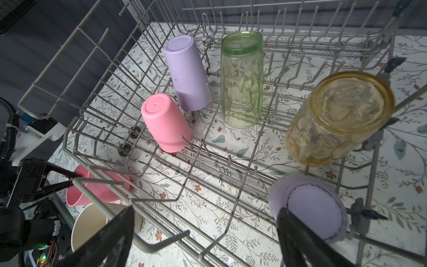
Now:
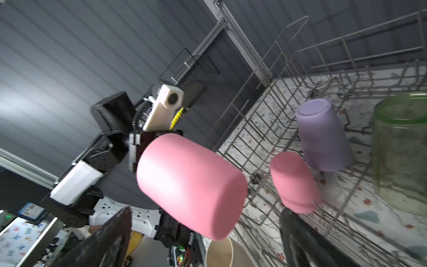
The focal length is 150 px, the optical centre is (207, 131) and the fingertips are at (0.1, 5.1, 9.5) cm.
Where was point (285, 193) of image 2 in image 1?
[160, 136]
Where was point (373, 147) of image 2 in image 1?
[221, 79]
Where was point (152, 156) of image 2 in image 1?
out of view
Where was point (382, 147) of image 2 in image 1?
[226, 77]
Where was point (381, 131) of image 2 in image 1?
[225, 63]
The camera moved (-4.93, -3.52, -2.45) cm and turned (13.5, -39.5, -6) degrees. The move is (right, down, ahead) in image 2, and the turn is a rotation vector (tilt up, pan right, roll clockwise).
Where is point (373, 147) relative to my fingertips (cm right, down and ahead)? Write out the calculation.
Same point in image 1: (221, 79)
Lens distortion: small, but non-square pixels can throw off triangulation
Estimated depth: about 20.8 cm
Right of the camera: about 23.3 cm
Down from the camera: about 2.2 cm
Offset = (right, down, depth) - fingertips = (23.3, 2.2, 20.8) - (0.1, 5.1, 9.5) = (23.2, -2.9, 11.3) cm
Between the fingers? no
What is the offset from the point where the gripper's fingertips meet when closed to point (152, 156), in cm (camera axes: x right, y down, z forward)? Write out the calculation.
Same point in image 1: out of view, so can't triangulate
Estimated depth: about 15.5 cm
Right of the camera = (x - centre x) * depth / focal length = (152 - 207) * 15.5 / 150 = -5.7 cm
Down from the camera = (y - centre y) * depth / focal length = (156 - 131) * 15.5 / 150 = 2.6 cm
Offset = (right, down, depth) - fingertips = (-5.7, 2.6, 15.5) - (0.1, 5.1, 9.5) = (-5.8, -2.5, 6.0) cm
Between the fingers? no
